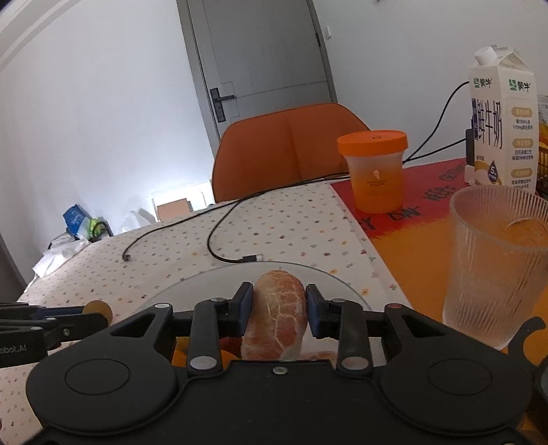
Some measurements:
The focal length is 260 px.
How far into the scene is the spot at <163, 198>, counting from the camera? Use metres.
1.717 metres
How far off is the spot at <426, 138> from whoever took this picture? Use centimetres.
79.2 centimetres
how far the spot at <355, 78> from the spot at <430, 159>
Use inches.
27.4 inches
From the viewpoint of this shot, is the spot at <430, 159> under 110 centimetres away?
yes
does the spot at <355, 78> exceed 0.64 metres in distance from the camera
yes
